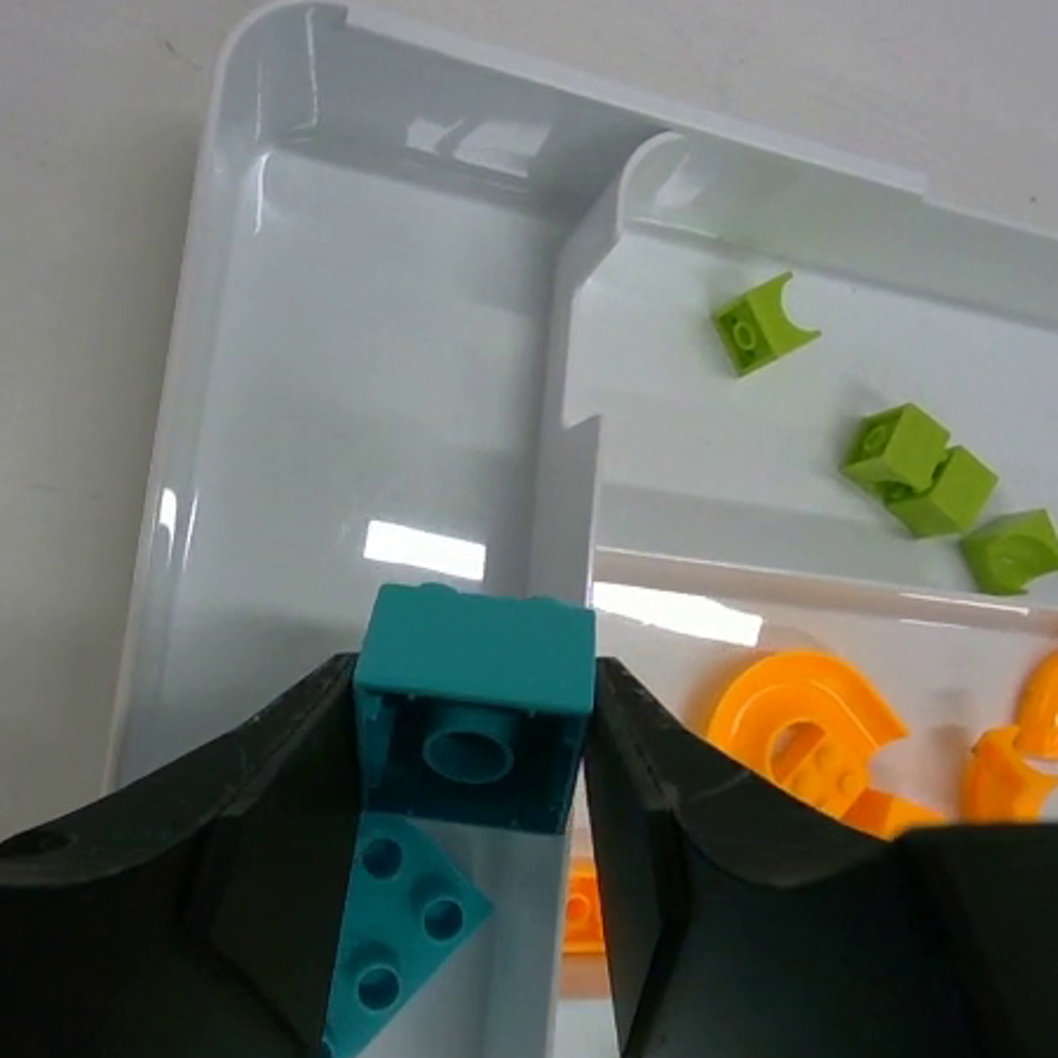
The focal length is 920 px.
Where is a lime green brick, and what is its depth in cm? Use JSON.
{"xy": [1016, 550], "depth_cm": 21.5}
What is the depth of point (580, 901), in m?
0.18
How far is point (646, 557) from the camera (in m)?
0.18
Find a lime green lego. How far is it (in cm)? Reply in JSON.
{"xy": [756, 329], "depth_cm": 19.9}
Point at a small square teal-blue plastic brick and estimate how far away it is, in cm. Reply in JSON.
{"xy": [475, 686], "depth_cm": 12.7}
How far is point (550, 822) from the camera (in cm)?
14.4
